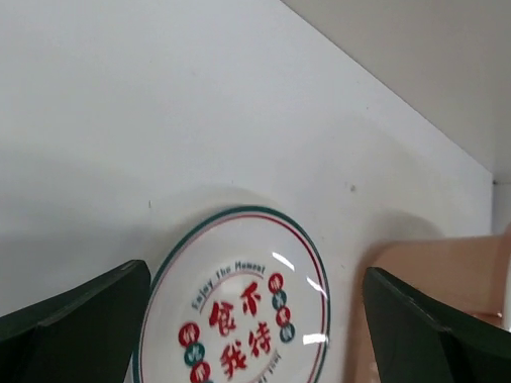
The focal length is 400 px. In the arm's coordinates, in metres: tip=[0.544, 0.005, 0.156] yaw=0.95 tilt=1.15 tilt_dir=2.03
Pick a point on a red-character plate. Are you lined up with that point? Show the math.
Red-character plate: at (230, 355)
Where the gripper would land if lowered straight down: (100, 262)
Error right in the picture ≈ 0.106 m
Error up in the picture ≈ -0.076 m
Picture right, in the arm's axes = (cos(yaw), sin(yaw)) = (cos(0.95), sin(0.95)) = (0.582, 0.813)
Picture up, in the arm's axes = (-sin(yaw), cos(yaw)) = (-0.813, 0.582)
Move = error right * picture right + error up * picture up = 0.106 * (0.582, 0.813) + (-0.076) * (-0.813, 0.582) = (0.123, 0.042) m
Goal = tip + move = (0.544, 0.005) + (0.123, 0.042) = (0.667, 0.047) m
Length of the move = sqrt(0.123^2 + 0.042^2) = 0.130 m
Lined up (within 0.02 m)? 0.130 >= 0.02, so no
